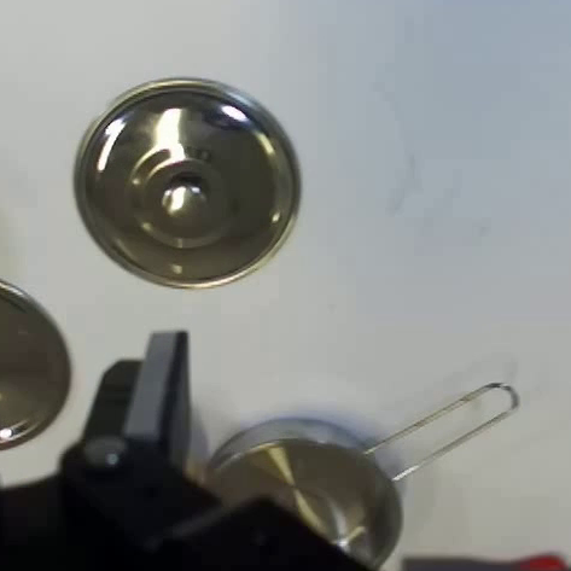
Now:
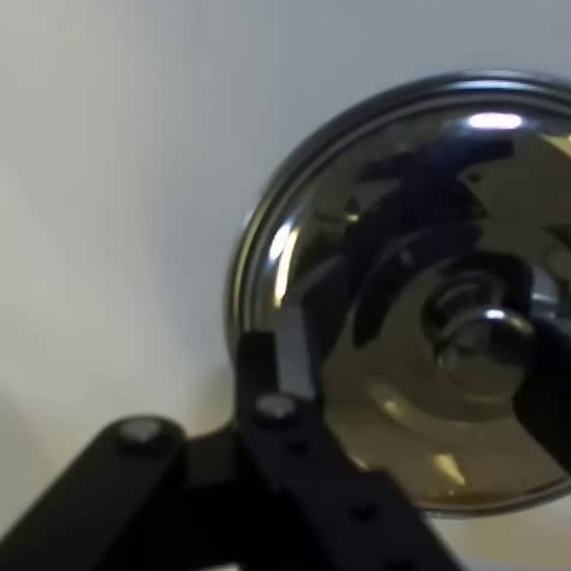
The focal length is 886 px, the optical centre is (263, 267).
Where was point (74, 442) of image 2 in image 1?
out of view
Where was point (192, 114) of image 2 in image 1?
[102, 66]
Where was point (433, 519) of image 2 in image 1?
[155, 290]
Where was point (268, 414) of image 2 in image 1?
on the gripper
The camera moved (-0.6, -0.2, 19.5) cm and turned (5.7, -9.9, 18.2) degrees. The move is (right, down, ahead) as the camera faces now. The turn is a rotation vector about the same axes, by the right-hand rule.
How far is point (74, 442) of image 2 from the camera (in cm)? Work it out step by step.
Same point in image 1: out of view, so can't triangulate
Depth ≈ 18.8 cm
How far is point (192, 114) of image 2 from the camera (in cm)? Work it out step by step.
Same point in image 1: (102, 66)
Lens distortion: small
Corrected for the turn = (102, 66) rotated by (-5.7, 9.9, -18.2) degrees = (217, 193)
Disparity in y = 193 - 114 = 79 px
Pixels from centre = 193 - 267 = -74 px
Depth = (focal length × move down - pixels from centre × move ahead) / disparity = (886 × (-0.2) - (-74) × 19.5) / 79 = (-177.2 - (-1443)) / 79 = 1265.8 / 79 = 16.0 cm
